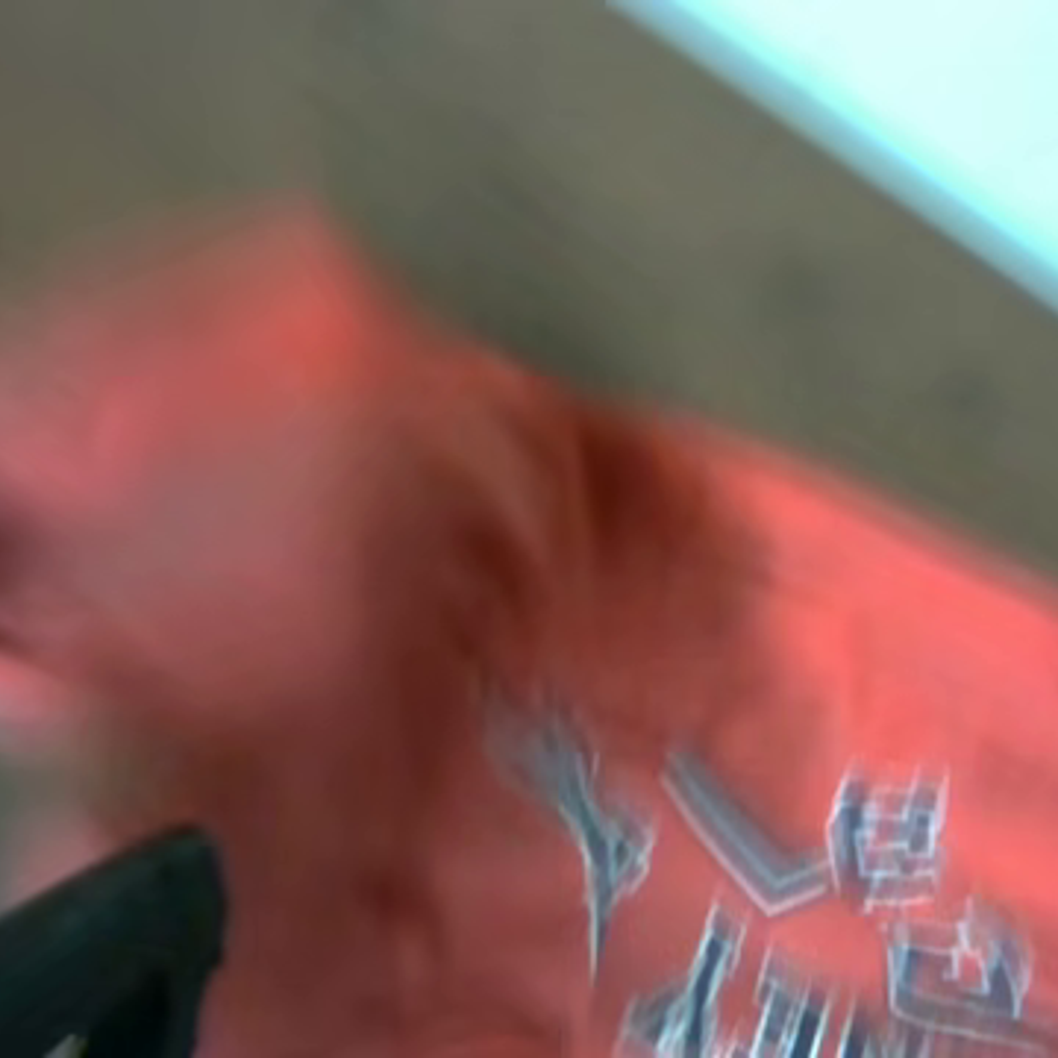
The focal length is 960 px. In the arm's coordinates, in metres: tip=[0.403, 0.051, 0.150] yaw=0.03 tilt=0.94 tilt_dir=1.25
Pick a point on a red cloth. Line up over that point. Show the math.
Red cloth: pixel (656, 759)
Where the gripper would land: (373, 904)
Error right in the picture: about 0.073 m
Error up in the picture: about 0.039 m
Picture right, in the arm's axes = (cos(yaw), sin(yaw)) = (cos(0.03), sin(0.03)) = (1.000, 0.030)
Picture up, in the arm's axes = (-sin(yaw), cos(yaw)) = (-0.030, 1.000)
Move = error right * picture right + error up * picture up = 0.073 * (1.000, 0.030) + 0.039 * (-0.030, 1.000) = (0.072, 0.041) m
Goal = tip + move = (0.403, 0.051) + (0.072, 0.041) = (0.475, 0.092) m
Distance to move = sqrt(0.072^2 + 0.041^2) = 0.083 m
Lined up before moving (within 0.02 m)? 0.083 >= 0.02, so no
